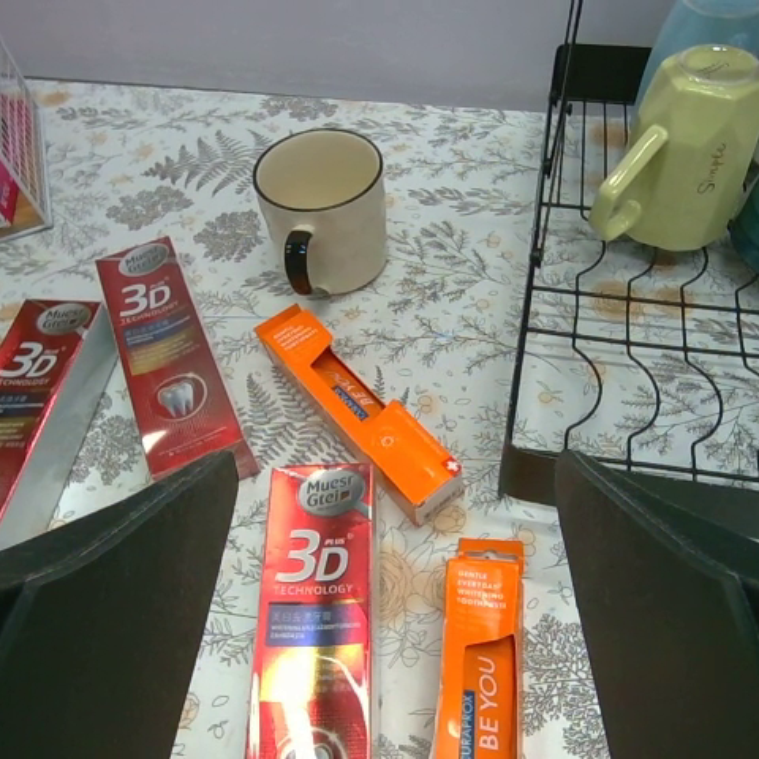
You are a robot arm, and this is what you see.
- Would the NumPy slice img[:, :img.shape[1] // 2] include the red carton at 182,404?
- yes
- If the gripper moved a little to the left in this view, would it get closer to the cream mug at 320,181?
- yes
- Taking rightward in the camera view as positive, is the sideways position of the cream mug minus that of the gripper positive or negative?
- negative
